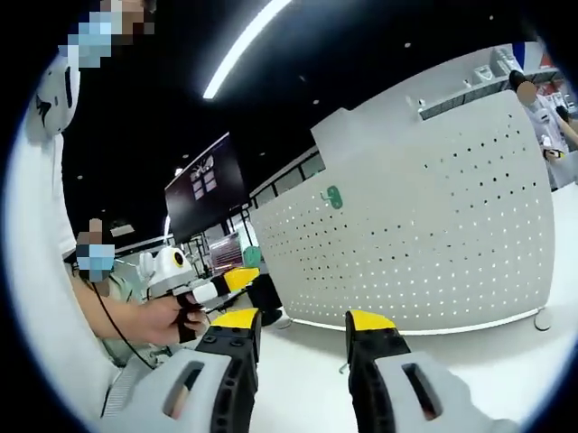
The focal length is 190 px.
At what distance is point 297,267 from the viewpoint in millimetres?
484

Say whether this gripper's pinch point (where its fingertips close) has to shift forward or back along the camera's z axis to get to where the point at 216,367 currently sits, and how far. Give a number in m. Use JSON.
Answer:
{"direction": "back", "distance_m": 0.082}

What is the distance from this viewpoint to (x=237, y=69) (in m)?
1.528

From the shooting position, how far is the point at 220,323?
81 millimetres

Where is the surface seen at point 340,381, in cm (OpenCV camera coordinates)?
(7.2, 28.3, 24.5)

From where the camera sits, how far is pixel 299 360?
346 millimetres

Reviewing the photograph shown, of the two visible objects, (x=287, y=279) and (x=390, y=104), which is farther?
(x=390, y=104)

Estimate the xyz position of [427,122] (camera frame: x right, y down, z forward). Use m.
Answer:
(0.191, -0.150, 0.210)

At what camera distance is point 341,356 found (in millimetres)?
316

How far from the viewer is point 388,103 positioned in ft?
7.247

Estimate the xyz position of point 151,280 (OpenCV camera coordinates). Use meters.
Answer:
(-0.226, 0.089, 0.215)

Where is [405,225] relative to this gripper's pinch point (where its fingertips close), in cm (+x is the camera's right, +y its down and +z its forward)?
(15.9, -5.0, 15.0)

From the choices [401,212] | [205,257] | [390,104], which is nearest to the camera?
[401,212]

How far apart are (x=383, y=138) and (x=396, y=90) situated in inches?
32.47

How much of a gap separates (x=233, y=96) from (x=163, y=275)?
2474 millimetres

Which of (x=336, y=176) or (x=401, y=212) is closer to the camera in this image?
(x=401, y=212)

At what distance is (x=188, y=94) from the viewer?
154.7cm

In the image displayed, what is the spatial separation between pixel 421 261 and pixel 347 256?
0.489ft

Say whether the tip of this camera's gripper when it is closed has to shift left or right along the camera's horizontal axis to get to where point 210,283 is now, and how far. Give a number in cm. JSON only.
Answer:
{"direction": "left", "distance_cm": 12.9}

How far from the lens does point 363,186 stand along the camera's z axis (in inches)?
12.40

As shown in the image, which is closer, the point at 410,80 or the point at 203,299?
the point at 203,299

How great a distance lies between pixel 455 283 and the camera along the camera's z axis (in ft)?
0.739

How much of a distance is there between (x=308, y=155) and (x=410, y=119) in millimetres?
2302

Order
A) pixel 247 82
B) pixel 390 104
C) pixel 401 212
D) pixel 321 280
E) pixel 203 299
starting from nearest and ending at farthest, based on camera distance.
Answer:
1. pixel 203 299
2. pixel 401 212
3. pixel 321 280
4. pixel 247 82
5. pixel 390 104

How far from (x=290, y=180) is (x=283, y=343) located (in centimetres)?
436.0

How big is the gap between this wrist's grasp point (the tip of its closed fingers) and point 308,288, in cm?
36.5

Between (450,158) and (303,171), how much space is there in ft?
13.817
